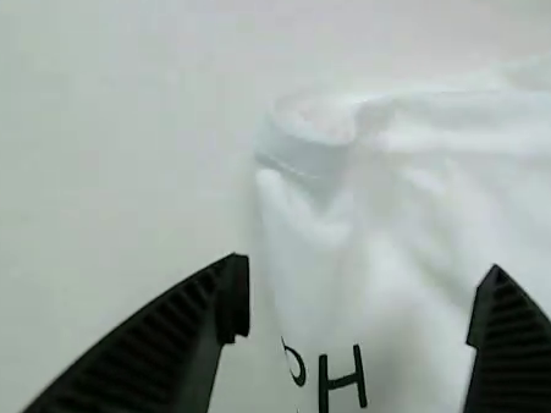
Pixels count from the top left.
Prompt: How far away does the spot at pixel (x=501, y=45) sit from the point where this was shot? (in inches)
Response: 7.1 in

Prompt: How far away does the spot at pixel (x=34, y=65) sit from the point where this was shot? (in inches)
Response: 10.3 in

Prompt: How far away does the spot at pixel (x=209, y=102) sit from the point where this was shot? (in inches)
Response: 9.0 in

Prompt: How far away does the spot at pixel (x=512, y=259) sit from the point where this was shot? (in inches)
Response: 7.6 in

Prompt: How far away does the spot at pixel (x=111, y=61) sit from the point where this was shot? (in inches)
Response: 9.6 in

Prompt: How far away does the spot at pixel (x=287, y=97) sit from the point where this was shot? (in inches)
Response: 8.4 in

